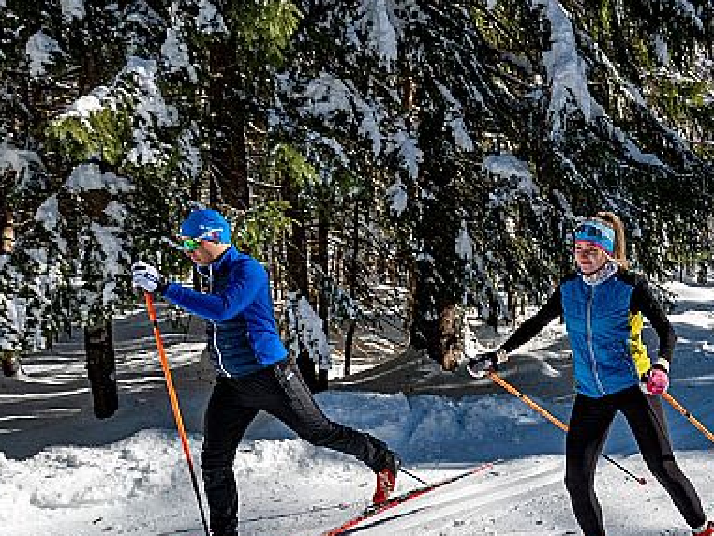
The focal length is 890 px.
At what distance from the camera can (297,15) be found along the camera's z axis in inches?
312

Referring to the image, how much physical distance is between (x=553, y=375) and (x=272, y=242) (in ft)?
12.4

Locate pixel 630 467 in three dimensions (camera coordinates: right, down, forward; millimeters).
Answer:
(2254, 1640, 7102)

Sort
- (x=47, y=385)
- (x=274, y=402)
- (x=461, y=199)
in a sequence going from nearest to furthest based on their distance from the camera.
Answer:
(x=274, y=402) < (x=461, y=199) < (x=47, y=385)

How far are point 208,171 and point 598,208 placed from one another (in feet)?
13.6

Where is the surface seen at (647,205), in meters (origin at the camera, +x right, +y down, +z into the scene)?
(3.39, -0.73, 9.92)

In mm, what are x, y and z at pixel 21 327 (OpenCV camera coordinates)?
(-2474, 435, 7884)

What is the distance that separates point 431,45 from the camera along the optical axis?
31.6 ft

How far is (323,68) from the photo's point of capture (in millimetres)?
9287

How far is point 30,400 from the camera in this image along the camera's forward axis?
12.3 m

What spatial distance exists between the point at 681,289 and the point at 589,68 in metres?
12.9

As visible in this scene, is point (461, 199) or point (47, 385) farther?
point (47, 385)

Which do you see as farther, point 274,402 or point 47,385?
point 47,385

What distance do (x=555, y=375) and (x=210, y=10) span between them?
19.2 feet

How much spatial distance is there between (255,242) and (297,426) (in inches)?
115

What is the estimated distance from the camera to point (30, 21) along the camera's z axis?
773cm

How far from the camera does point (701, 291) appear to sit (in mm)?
20396

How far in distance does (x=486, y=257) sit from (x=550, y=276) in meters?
0.77

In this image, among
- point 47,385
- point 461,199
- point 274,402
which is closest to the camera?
point 274,402

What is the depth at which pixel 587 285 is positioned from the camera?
4.93 metres

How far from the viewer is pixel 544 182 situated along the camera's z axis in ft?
33.2

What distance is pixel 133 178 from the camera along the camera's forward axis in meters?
8.00
